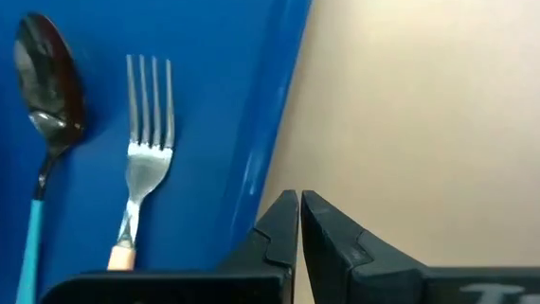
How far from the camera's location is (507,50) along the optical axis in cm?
14.6

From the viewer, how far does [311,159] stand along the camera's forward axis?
15.8 centimetres

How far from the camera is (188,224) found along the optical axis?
0.477ft

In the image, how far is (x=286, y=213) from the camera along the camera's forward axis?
0.083m

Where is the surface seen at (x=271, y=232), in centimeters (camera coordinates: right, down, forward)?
(0.0, 1.9, 7.2)

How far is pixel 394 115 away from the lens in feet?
0.503

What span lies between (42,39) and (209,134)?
0.263 feet

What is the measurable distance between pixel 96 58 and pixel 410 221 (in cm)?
17.6

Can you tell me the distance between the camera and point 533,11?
0.145m

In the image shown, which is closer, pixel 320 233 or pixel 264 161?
pixel 320 233

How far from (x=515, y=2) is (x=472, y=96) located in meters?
0.049

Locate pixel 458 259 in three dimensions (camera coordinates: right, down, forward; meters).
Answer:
(0.094, 0.054, 0.150)

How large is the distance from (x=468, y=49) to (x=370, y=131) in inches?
2.43

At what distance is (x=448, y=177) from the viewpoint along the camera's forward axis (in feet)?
0.493

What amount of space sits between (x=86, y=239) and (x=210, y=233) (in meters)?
0.062

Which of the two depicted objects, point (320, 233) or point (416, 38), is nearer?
point (320, 233)

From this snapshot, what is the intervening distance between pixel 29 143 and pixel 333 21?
0.165m

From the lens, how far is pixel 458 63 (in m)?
0.150

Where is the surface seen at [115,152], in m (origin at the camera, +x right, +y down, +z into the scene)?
(-0.075, 0.000, 0.150)

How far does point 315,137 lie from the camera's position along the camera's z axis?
0.519 ft
